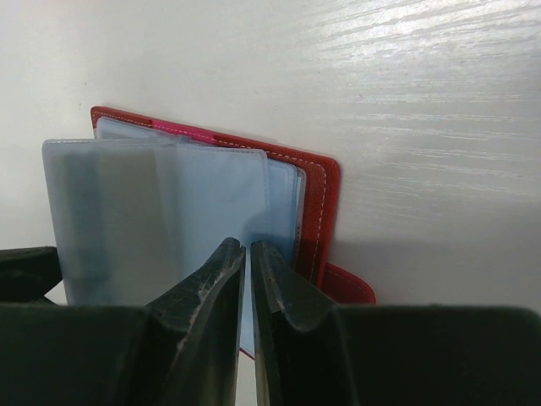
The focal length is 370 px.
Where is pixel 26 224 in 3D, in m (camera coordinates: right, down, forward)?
(-0.252, 0.022, 0.362)

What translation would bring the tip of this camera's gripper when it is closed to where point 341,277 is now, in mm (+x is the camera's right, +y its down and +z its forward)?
(36, 11, -8)

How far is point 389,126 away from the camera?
117 millimetres

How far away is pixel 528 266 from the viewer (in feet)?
0.343

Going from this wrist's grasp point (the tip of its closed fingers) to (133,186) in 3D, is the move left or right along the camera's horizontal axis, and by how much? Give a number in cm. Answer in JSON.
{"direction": "left", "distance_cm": 5.9}

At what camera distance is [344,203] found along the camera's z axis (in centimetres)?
13.4

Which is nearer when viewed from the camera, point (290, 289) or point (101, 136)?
point (290, 289)

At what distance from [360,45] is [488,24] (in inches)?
1.35

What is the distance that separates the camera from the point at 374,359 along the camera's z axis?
0.031 m

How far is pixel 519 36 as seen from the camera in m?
0.091

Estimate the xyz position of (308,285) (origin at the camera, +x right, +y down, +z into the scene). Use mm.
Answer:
(9, 21, 94)

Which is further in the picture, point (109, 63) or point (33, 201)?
point (33, 201)

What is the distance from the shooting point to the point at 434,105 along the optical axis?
0.352 ft

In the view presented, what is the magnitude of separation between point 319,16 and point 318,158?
4.7 centimetres

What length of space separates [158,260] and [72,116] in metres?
0.125

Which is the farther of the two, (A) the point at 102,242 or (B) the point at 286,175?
(A) the point at 102,242

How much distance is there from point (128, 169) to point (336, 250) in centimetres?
10.6

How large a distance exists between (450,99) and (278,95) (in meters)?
0.060

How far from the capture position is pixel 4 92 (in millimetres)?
300

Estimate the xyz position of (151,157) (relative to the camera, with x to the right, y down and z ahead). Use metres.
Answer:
(-0.059, -0.022, 0.177)

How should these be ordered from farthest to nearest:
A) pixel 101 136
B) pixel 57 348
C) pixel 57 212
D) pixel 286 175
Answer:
pixel 101 136
pixel 57 212
pixel 286 175
pixel 57 348

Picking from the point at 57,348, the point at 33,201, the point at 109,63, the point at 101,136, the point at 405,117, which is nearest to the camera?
the point at 57,348

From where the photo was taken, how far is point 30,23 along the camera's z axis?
0.785ft

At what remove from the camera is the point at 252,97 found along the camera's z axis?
0.146 meters

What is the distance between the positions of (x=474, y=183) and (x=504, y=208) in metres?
0.010

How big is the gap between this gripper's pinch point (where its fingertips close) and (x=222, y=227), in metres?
0.021

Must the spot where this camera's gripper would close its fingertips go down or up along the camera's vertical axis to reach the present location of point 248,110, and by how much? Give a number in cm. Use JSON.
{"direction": "up", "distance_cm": 5.5}
